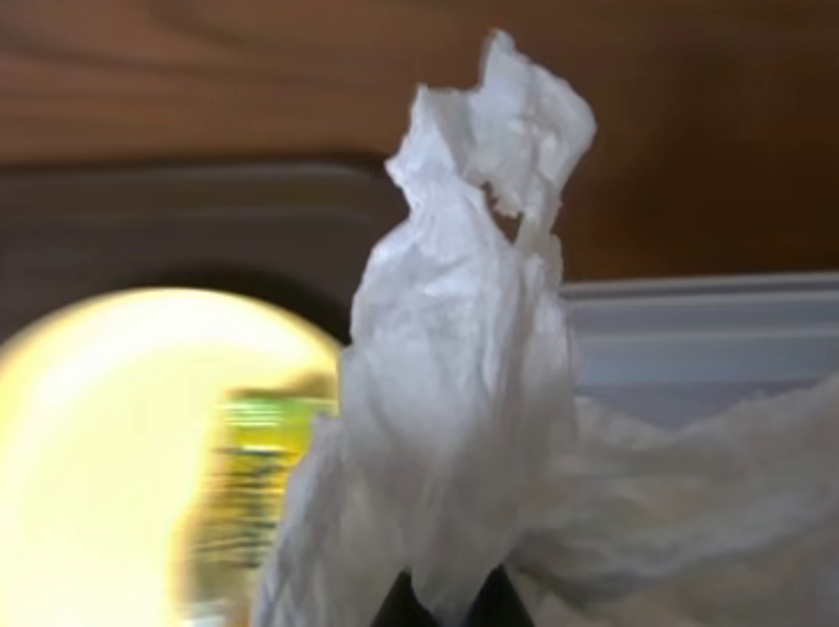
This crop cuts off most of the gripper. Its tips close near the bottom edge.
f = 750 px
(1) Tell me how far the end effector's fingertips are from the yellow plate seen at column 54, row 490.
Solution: 22.6 cm
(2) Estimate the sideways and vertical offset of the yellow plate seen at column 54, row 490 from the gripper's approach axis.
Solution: left 14.1 cm / down 8.8 cm
